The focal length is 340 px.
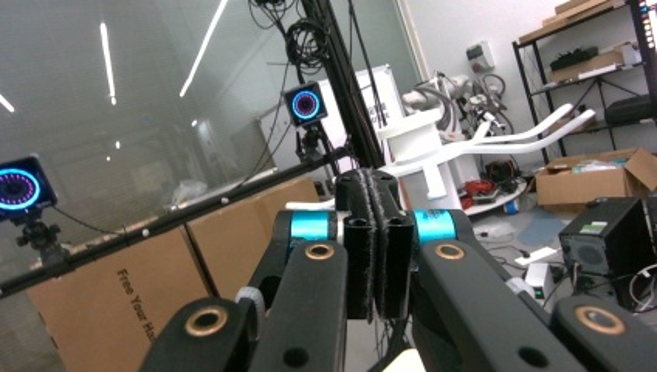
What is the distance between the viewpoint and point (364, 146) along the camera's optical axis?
1.373 m

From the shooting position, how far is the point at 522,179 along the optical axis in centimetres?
288.0

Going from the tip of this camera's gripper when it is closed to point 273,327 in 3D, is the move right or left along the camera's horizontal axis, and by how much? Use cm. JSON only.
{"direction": "left", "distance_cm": 1.7}

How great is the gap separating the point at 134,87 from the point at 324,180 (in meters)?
1.567

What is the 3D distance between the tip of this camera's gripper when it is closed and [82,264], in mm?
1092

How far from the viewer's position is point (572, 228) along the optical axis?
1.410 meters

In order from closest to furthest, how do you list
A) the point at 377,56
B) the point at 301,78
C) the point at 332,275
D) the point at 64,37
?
the point at 332,275
the point at 301,78
the point at 64,37
the point at 377,56

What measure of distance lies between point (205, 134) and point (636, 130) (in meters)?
3.149

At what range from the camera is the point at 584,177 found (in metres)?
2.125

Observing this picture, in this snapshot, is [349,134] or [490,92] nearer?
[349,134]

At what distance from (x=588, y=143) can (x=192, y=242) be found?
2.911m

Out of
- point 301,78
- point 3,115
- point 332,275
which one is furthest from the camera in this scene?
point 3,115

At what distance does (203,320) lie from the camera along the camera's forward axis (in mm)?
55

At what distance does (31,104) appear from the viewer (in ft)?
7.007

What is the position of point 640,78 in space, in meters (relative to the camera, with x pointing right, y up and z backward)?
(2.159, 0.739, -2.318)

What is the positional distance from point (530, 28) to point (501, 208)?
1.473 metres

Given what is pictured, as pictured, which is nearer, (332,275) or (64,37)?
(332,275)

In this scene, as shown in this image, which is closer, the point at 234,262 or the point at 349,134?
the point at 349,134

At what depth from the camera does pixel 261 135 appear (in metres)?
2.903

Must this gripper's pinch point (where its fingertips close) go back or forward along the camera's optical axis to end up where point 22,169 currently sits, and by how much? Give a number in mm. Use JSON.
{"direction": "forward", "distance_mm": 668}

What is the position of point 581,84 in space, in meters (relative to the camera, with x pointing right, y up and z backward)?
(1.960, 0.779, -2.587)

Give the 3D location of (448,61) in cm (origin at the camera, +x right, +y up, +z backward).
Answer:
(119.5, 123.7, -335.0)

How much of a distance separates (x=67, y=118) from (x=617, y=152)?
3701mm

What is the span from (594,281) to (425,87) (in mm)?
1922

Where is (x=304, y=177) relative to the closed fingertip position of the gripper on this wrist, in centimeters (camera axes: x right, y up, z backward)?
(-16.1, 5.3, -199.2)

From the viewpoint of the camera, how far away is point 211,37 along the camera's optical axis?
275.0 cm

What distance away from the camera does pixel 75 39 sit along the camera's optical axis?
2.276 metres
